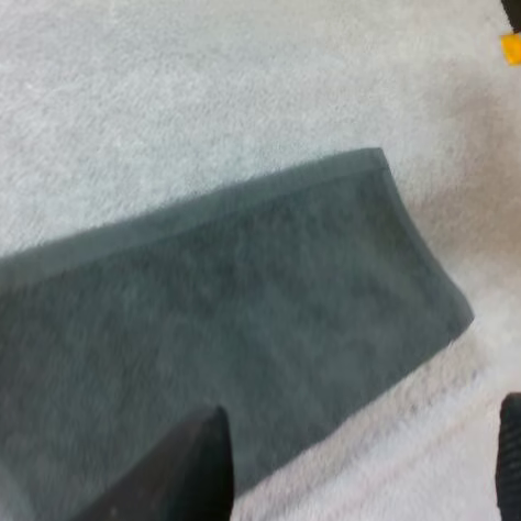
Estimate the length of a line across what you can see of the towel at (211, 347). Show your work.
Real size ≈ 14.2 cm
Endpoints: (168, 208), (255, 484)
Size in pixels = sqrt((255 - 168)^2 + (484 - 208)^2) = 289 px
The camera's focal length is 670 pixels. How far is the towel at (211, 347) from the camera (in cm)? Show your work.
Depth = focal length * real size / size in pixels = 670 * 14.2 / 289 = 32.9 cm
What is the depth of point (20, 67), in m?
0.30
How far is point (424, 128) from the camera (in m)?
0.49
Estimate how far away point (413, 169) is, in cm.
47.1
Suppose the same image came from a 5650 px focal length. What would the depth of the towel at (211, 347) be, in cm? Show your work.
Depth = focal length * real size / size in pixels = 5650 * 14.2 / 289 = 277.6 cm
